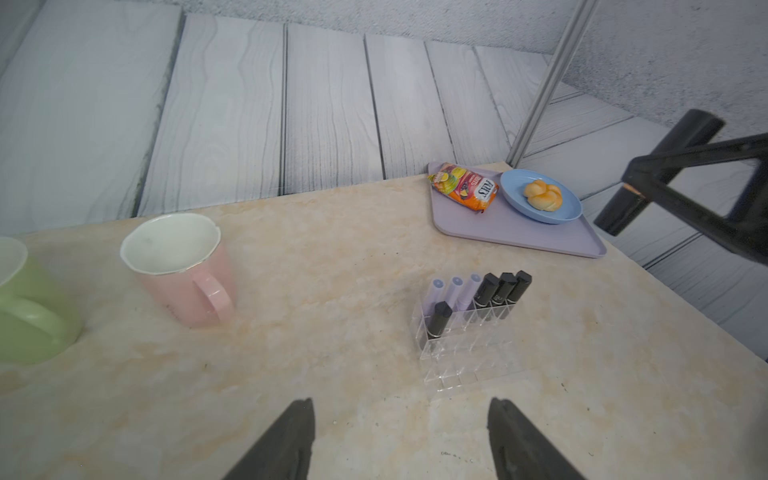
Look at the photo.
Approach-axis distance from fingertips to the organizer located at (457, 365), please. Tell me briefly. About 7.3 inches.
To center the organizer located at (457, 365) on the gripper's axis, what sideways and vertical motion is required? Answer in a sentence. It's 3.3 inches to the right and 7.3 inches down in the gripper's frame.
